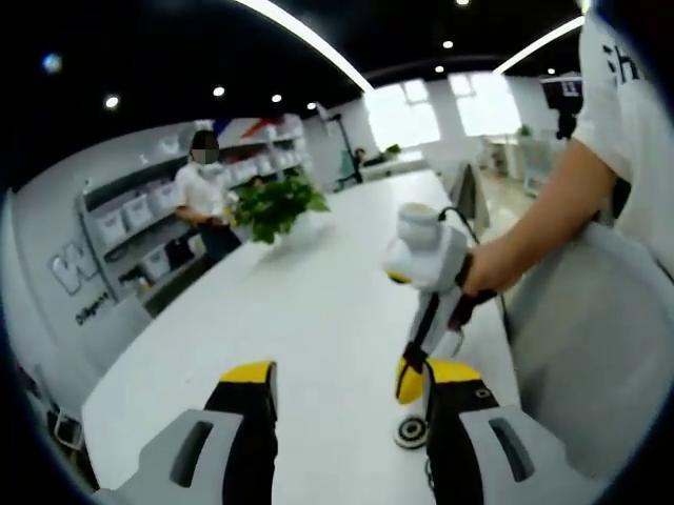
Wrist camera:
**Can you tell if the green plant at (276, 205) is closer to the camera than the person at (205, 201)?
(A) Yes (B) No**
A

**Can you tell if the wheel at (411, 431) is closer to the camera than point (378, 149)?
(A) Yes (B) No**
A

**Can you tell if point (392, 362) is closer to the camera than point (329, 127)?
(A) No (B) Yes**
B

**Can you tell if point (412, 422) is closer to the camera than point (410, 118)?
(A) Yes (B) No**
A

**Estimate depth: point (380, 444).
(A) 18.9 cm (B) 13.0 cm**
A

**Please report the distance between the lens and point (400, 363).
(A) 22.9 cm (B) 44.2 cm**
A

